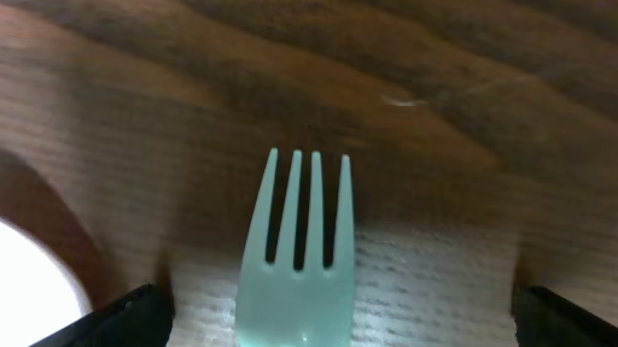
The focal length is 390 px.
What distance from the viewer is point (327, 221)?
0.290 ft

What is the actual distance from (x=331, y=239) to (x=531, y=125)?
0.165 ft

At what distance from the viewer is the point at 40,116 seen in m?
0.088

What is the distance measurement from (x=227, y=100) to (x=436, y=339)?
0.078 meters

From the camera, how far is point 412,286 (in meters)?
0.095

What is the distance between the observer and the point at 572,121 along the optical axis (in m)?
0.080

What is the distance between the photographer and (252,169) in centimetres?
8.8

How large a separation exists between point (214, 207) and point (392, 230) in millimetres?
42

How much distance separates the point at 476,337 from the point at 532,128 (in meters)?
0.056

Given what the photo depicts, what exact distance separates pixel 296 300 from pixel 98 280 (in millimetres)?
52

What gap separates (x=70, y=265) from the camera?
0.099 metres

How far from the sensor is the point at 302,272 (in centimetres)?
8.3

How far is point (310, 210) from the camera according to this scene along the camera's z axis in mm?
86

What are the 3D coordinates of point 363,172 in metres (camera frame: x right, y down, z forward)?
(0.012, 0.000, 0.087)

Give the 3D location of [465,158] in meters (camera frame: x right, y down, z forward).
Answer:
(0.035, -0.003, 0.084)

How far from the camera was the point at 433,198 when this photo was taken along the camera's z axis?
0.287ft

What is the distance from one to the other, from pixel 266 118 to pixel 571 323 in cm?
7.2

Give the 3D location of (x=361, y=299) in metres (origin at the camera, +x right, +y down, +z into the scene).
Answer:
(0.013, 0.031, 0.097)
